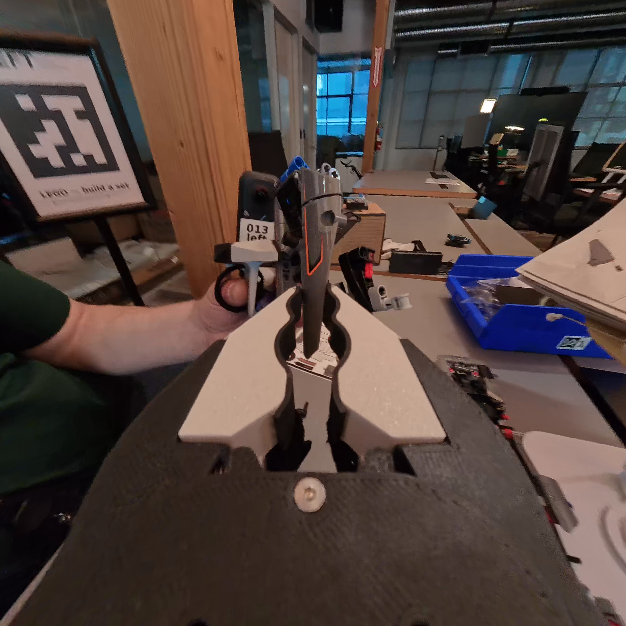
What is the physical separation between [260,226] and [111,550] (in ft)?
0.954

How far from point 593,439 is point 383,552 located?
1.527ft

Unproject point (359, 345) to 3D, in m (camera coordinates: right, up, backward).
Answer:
(0.016, -0.011, -0.091)

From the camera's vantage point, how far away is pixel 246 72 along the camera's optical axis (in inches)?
137.53

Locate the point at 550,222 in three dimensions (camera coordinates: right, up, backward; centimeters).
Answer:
(184.6, 70.0, -203.8)

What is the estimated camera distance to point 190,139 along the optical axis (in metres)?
0.572

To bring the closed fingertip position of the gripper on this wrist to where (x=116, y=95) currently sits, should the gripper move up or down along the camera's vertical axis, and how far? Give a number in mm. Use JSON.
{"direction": "up", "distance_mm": 438}

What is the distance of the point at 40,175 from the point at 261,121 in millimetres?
4326

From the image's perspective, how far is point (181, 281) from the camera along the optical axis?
7.585ft

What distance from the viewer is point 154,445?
0.200 ft

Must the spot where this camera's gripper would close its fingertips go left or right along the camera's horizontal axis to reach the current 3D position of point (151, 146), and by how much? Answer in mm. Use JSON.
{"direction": "left", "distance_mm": 373}

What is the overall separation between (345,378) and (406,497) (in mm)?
34

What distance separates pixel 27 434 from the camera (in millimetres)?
272

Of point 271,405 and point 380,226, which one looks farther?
point 380,226

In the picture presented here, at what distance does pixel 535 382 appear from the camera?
0.409m

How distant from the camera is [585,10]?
386.0 cm

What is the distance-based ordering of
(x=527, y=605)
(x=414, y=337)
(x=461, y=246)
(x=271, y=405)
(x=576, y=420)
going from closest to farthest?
(x=527, y=605), (x=271, y=405), (x=576, y=420), (x=414, y=337), (x=461, y=246)

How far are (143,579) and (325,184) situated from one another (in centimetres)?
13.1

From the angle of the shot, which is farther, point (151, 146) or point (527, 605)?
point (151, 146)

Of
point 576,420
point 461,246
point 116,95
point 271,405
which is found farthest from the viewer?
point 461,246

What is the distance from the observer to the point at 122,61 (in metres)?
1.851

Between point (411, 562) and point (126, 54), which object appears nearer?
point (411, 562)

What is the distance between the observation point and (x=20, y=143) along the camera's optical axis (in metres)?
0.503

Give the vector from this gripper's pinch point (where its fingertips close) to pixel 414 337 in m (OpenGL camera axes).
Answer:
(0.194, -0.061, -0.351)

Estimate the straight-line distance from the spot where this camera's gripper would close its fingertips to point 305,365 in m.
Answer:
0.308

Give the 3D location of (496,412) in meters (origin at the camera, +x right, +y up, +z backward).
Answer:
(0.224, -0.121, -0.321)

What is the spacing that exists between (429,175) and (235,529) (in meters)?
2.731
